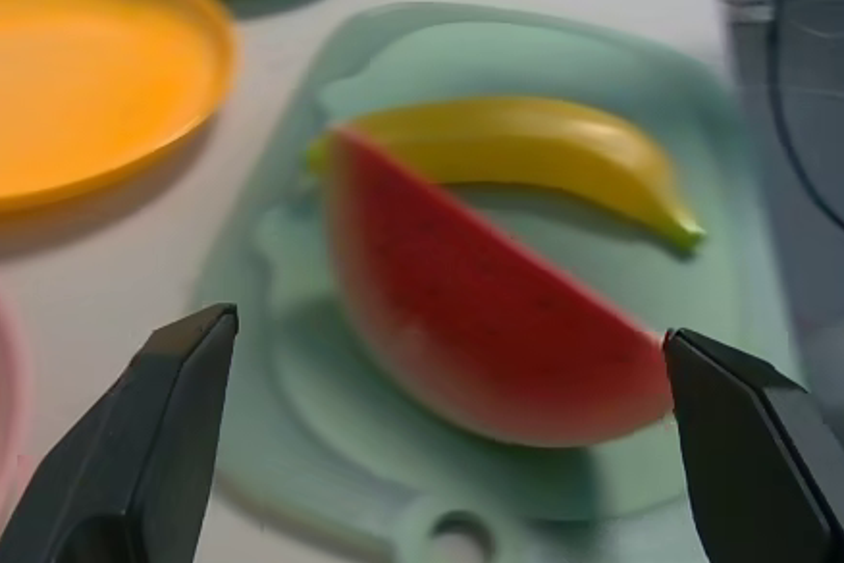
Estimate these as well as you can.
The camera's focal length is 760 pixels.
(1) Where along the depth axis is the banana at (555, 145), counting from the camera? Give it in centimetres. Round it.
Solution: 32 centimetres
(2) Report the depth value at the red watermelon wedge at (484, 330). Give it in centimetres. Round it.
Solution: 22 centimetres
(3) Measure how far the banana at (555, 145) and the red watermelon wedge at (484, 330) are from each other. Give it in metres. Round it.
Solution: 0.13 metres
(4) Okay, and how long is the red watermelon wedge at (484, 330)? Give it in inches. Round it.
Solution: 4 inches
